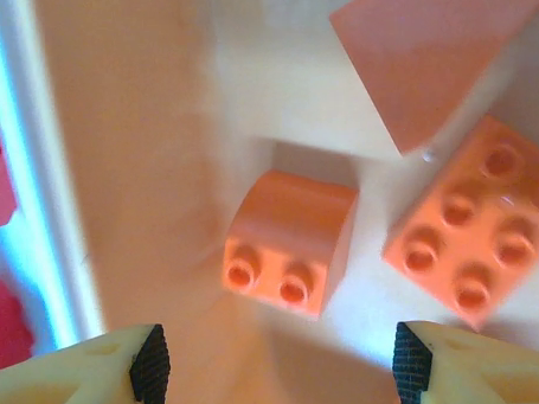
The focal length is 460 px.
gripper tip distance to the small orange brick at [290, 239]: 4cm
